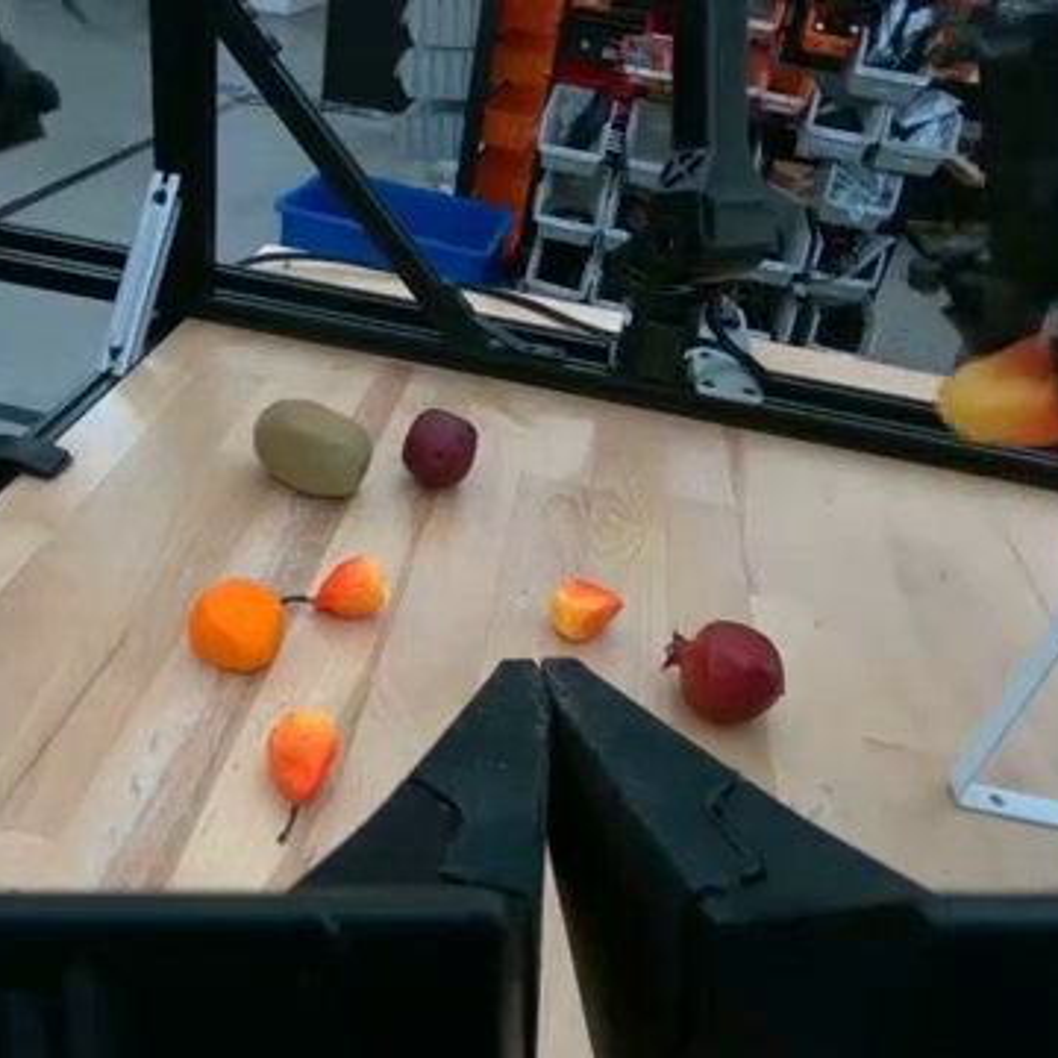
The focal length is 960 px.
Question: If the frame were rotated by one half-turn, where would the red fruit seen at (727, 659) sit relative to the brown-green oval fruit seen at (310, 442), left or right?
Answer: Left

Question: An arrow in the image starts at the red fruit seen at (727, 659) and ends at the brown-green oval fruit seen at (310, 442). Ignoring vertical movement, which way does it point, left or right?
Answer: Left

